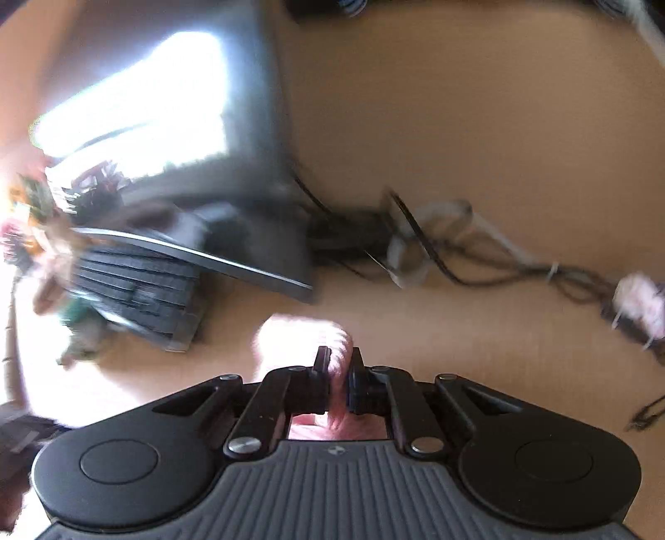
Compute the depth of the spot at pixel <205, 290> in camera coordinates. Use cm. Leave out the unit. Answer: 36.5
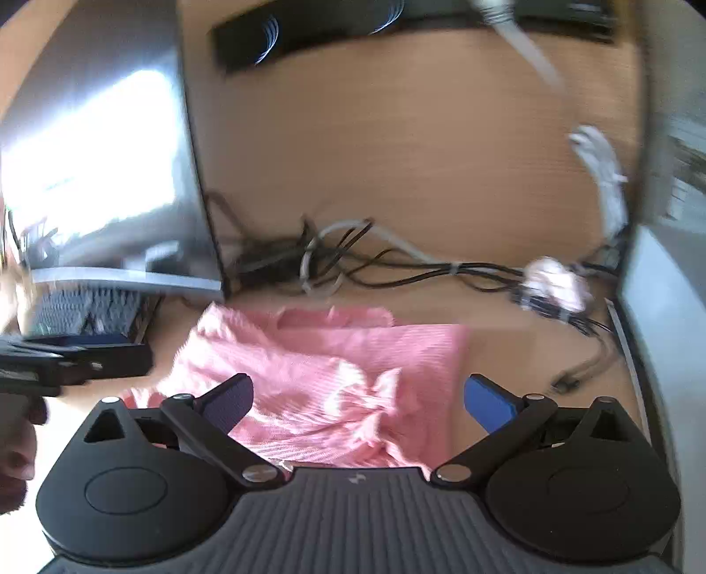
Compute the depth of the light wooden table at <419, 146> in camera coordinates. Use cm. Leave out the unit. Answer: 32.0
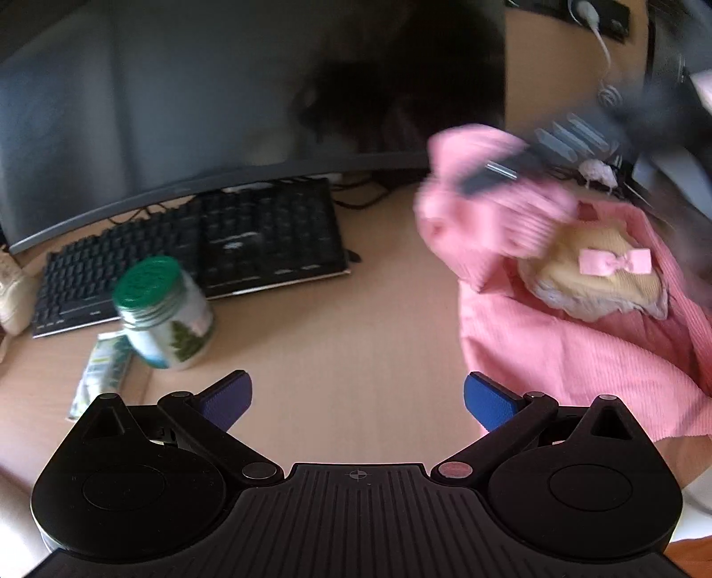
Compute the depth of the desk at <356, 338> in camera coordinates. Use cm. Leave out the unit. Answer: 26.4
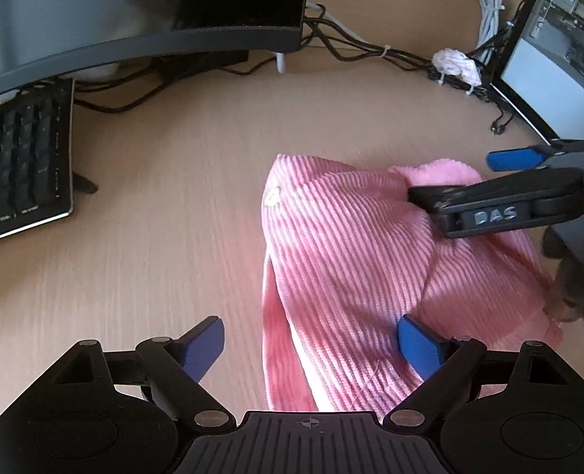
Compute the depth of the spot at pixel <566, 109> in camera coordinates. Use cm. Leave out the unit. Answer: 29.2
